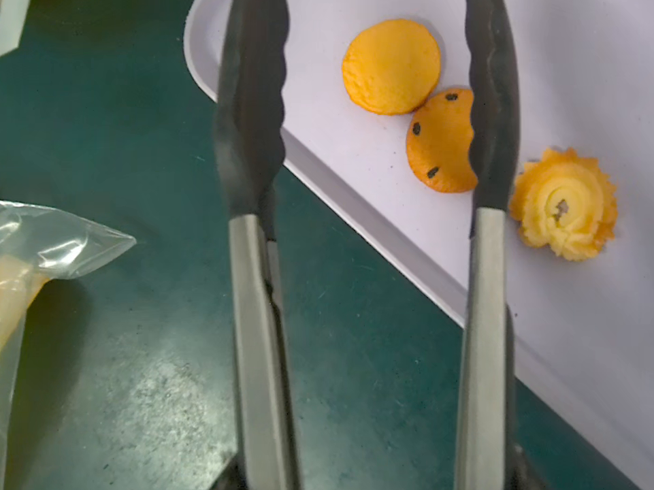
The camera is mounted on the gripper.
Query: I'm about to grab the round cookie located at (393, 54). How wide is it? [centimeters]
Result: 4.3 cm
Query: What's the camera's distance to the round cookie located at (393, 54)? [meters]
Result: 0.204 m
